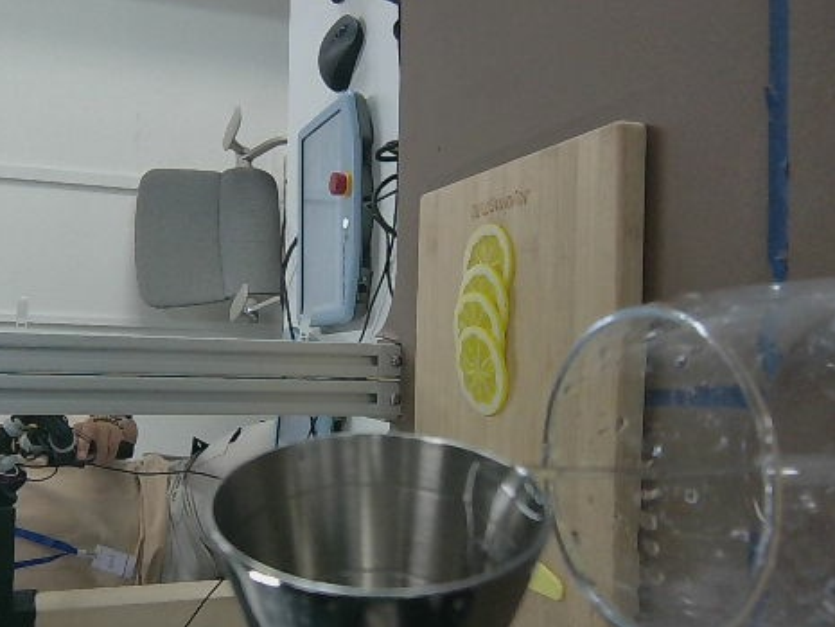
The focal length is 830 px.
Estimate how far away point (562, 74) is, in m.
0.51
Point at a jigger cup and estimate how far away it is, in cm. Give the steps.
Location: (367, 626)
Opposite edges: (243, 604), (518, 604)
Apparent size = 518 − 243 = 275 px
Physical size ≈ 6.1 cm
Distance from the camera = focal length × physical size ÷ apparent size = 830 × 6.1 ÷ 275 = 18.4 cm
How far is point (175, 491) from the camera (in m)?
1.73
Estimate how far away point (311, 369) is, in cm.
68.7
